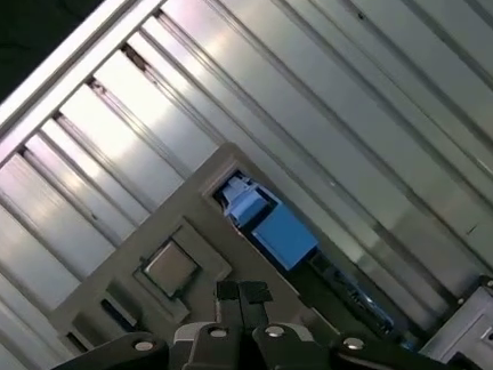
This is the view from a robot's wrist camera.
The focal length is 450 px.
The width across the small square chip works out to 3.3 cm.
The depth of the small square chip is 35.6 cm.
